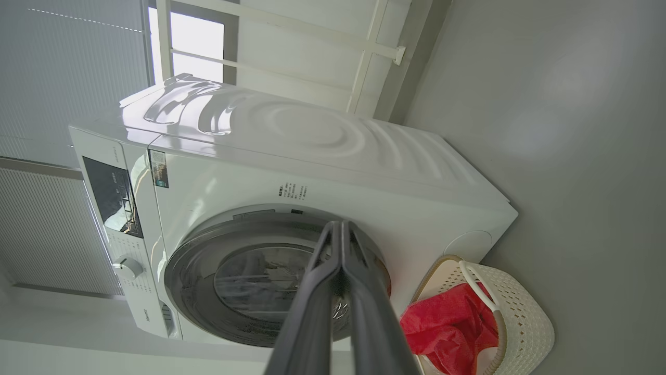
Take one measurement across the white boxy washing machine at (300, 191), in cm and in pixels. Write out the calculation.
Real size ≈ 83.2 cm
Edge pixels: (104, 241), (457, 152)
Apparent size = √((457 − 104)² + (241 − 152)²) = 364 px
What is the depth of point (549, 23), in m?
0.514
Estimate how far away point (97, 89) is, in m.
1.335
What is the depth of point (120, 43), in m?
1.241
